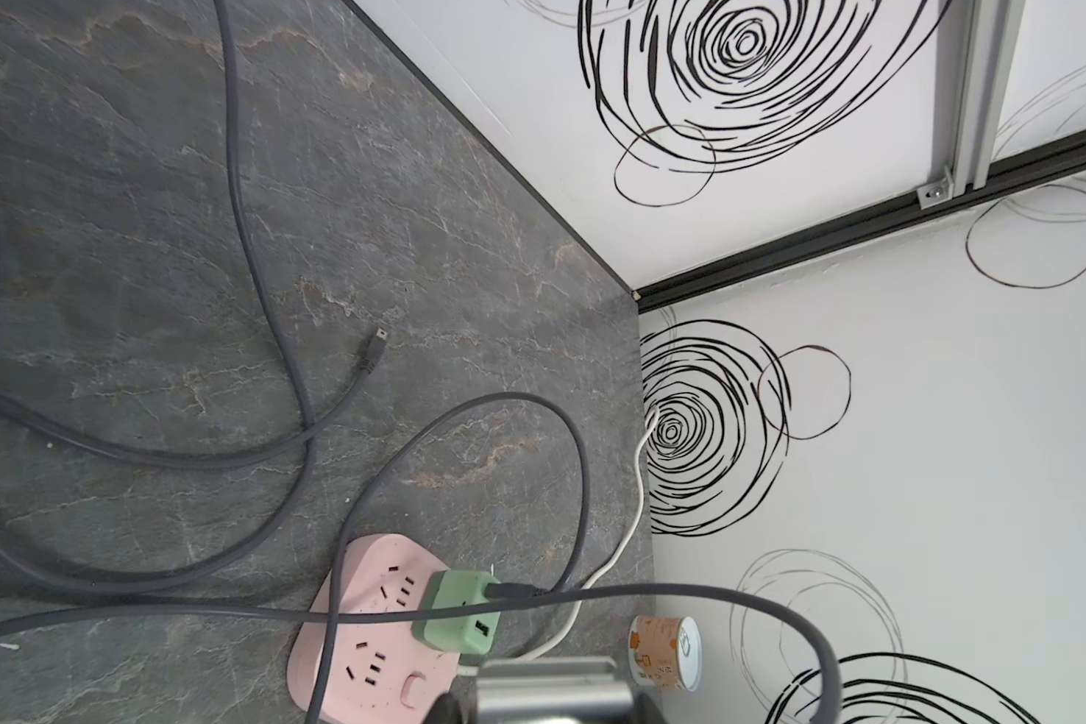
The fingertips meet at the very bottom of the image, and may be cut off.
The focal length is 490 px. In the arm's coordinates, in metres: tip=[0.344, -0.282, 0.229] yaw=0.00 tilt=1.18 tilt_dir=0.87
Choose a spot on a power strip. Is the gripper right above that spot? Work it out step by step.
Power strip: at (365, 657)
Where the gripper would land: (546, 710)
Offset right in the picture ≈ 0.104 m, after correcting for the viewing angle (in raw pixels, the point is left of the landing spot)
Offset up in the picture ≈ -0.008 m, after correcting for the viewing angle (in raw pixels, the point is above the landing spot)
Picture right, in the arm's axes = (cos(yaw), sin(yaw)) = (cos(0.00), sin(0.00)) = (1.000, 0.000)
Picture up, in the arm's axes = (-sin(yaw), cos(yaw)) = (0.000, 1.000)
Move = offset right × picture right + offset up × picture up = 0.104 × (1.000, 0.000) + (-0.008) × (0.000, 1.000) = (0.104, -0.008) m
Target = tip + move = (0.344, -0.282) + (0.104, -0.008) = (0.448, -0.290) m
Distance to move = √(0.104² + (-0.008)²) = 0.104 m
Lined up (within 0.02 m)? 0.104 ≥ 0.02, so no
